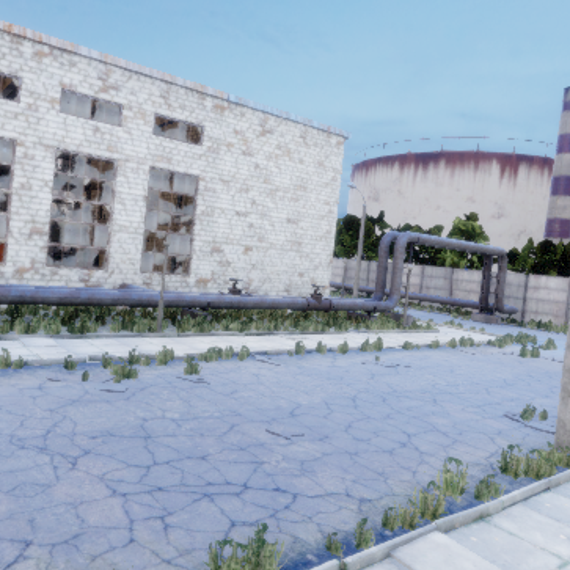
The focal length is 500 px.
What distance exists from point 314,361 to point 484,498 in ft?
28.8

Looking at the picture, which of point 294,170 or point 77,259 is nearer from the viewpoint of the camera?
point 294,170

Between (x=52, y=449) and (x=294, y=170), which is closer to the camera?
(x=52, y=449)

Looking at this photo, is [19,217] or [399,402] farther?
[19,217]

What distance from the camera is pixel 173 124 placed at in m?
28.9

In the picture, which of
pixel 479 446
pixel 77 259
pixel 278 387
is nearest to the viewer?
pixel 479 446

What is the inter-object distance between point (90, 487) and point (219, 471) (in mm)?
1848

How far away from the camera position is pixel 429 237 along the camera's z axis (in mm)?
31235

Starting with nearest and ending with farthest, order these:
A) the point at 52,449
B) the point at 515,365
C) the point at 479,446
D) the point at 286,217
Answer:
the point at 52,449
the point at 479,446
the point at 515,365
the point at 286,217

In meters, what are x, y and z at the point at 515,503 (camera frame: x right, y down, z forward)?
(3.15, 3.05, 7.79)

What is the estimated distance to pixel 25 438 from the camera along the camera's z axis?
23.8 ft

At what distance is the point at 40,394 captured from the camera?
9346mm

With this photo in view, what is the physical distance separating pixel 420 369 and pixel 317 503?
11.0 meters

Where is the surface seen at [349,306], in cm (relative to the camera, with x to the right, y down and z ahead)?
(313, 108, 2701)

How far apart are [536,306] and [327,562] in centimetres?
4009

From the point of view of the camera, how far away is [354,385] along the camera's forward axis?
45.0 ft

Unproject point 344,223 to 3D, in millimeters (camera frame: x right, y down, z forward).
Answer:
(5938, -6622, 54782)

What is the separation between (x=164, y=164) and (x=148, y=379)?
48.4 ft

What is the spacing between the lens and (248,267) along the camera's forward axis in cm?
2788

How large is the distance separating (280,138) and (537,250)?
25.3 m

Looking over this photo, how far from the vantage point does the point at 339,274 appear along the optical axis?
5482 centimetres

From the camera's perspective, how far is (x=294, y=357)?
16557 mm

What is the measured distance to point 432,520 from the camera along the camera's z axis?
6.84 metres
